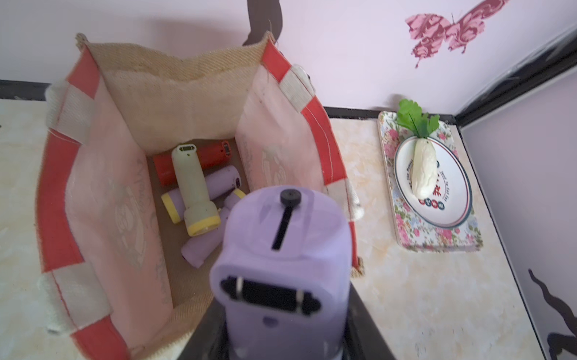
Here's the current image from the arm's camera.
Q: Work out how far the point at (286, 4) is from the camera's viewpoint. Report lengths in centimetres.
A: 34.5 cm
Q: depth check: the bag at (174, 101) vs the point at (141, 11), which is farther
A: The point at (141, 11)
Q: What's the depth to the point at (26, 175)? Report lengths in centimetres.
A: 33.8 cm
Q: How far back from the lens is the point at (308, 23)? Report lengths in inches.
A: 15.1 in
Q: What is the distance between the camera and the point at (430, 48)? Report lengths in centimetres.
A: 48.6 cm
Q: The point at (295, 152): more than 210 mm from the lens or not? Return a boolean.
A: True
